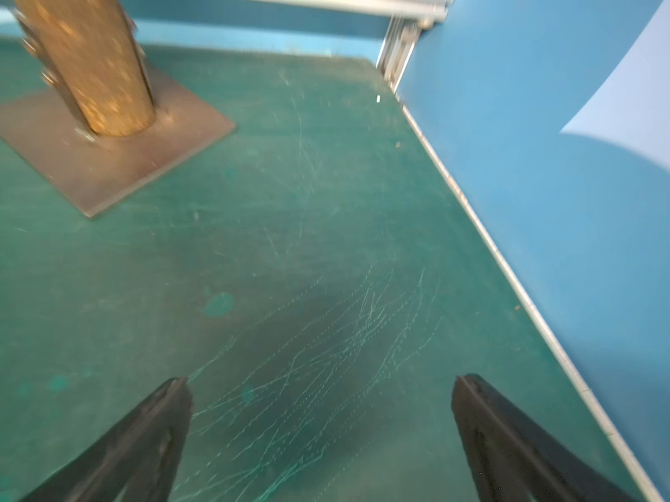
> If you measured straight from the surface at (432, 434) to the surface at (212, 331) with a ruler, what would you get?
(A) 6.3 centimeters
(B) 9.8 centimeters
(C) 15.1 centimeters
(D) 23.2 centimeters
(C)
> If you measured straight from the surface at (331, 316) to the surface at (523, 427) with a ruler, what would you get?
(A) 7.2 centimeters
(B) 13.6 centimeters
(B)
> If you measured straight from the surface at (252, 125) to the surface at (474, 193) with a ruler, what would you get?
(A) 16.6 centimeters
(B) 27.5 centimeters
(B)
